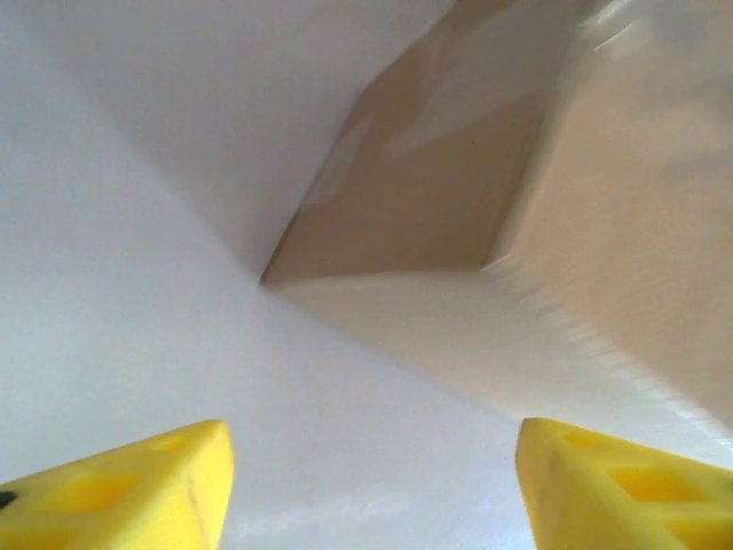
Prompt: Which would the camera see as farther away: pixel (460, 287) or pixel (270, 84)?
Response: My answer is pixel (270, 84).

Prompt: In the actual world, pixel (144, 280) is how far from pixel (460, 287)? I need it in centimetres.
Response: It comes to 15.6 cm.

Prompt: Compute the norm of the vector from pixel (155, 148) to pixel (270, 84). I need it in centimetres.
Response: It comes to 6.8 cm.

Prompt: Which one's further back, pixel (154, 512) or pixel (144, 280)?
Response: Pixel (144, 280), it's more distant.

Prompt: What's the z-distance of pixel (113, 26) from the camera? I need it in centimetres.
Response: 19.9 cm.

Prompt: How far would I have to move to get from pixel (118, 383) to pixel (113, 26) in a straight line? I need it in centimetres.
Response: Approximately 15.8 cm.

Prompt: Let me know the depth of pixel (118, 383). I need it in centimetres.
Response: It's roughly 19.3 cm from the lens.

